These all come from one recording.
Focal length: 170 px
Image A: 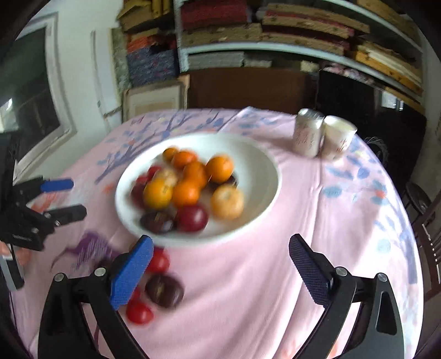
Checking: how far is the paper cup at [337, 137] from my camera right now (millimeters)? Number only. 260
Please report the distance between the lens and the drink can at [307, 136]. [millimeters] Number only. 293
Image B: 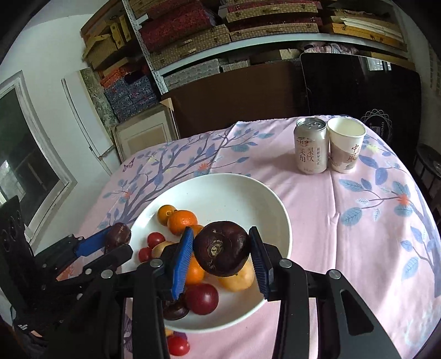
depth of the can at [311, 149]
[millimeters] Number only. 244
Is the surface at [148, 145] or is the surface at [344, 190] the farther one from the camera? surface at [148, 145]
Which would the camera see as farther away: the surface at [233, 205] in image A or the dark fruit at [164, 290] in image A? surface at [233, 205] in image A
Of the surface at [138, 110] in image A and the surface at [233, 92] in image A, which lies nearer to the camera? surface at [233, 92] in image A
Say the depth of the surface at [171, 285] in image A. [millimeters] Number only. 147
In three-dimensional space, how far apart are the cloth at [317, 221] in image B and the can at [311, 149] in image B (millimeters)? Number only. 115
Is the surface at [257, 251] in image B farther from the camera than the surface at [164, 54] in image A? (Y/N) N.
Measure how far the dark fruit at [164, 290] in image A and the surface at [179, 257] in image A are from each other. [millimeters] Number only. 50
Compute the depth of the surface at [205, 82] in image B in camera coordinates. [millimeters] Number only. 909
